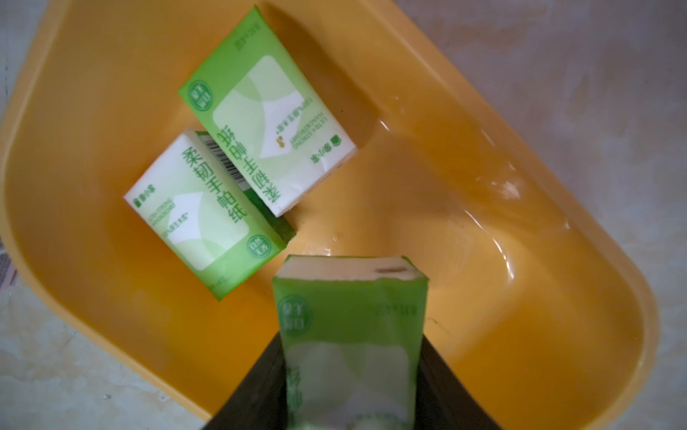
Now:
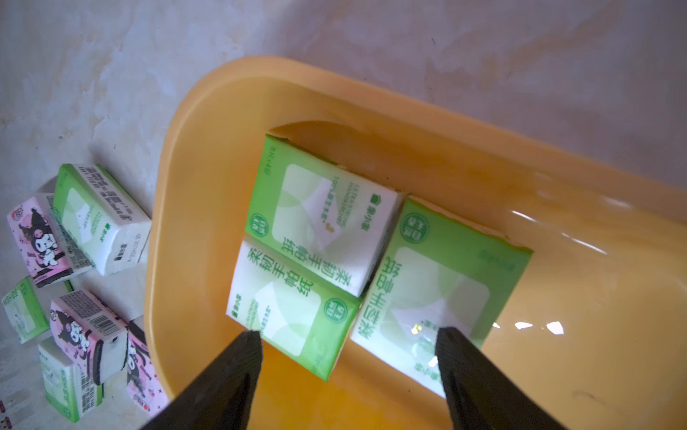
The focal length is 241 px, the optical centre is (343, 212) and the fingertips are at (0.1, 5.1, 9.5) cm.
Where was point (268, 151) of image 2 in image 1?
[249, 25]
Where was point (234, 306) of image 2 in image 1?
[141, 195]
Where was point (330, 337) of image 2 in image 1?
[242, 266]
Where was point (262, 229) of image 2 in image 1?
[203, 102]
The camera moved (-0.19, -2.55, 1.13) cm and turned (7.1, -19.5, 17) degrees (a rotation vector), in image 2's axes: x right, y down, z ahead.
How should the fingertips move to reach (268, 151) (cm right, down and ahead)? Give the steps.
Match in image 1: (249, 25)
Lens distortion: small, but non-square pixels can throw off triangulation
Estimated depth ≈ 12.0 cm
Right of the camera ≈ -3.8 cm
Down from the camera ≈ -2.8 cm
Offset = (right, down, depth) − fingertips = (-3.8, -2.8, 12.0) − (0.1, 5.1, 9.5) = (-3.9, -7.9, 2.5) cm
Would the fingertips close on that exact spot? no
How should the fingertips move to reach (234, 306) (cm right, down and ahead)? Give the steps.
Match in image 1: (141, 195)
Lens distortion: small, but non-square pixels can throw off triangulation
Estimated depth ≈ 14.3 cm
Right of the camera ≈ -6.5 cm
Down from the camera ≈ 5.2 cm
Offset = (right, down, depth) − fingertips = (-6.5, 5.2, 14.3) − (0.1, 5.1, 9.5) = (-6.6, 0.1, 4.8) cm
Would the fingertips close on that exact spot? no
